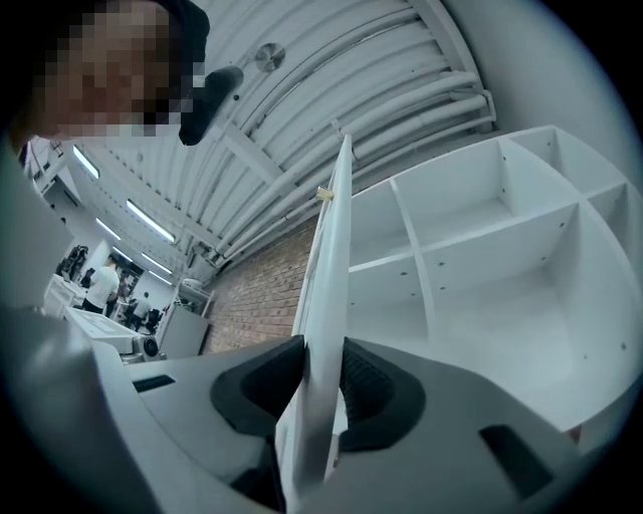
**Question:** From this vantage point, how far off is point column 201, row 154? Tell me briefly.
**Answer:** Point column 201, row 154 is at a depth of 128.3 cm.

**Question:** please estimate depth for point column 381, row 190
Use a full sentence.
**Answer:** The distance between the lens and point column 381, row 190 is 48.2 cm.

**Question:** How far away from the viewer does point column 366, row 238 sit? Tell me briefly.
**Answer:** Point column 366, row 238 is at a depth of 67.3 cm.

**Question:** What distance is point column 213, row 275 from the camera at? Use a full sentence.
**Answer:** From where the picture was taken, point column 213, row 275 is about 309.8 cm away.

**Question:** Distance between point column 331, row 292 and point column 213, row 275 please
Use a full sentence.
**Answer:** In the real scene, point column 331, row 292 and point column 213, row 275 are separated by 392.1 cm, point to point.

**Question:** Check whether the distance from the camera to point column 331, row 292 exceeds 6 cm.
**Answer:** yes

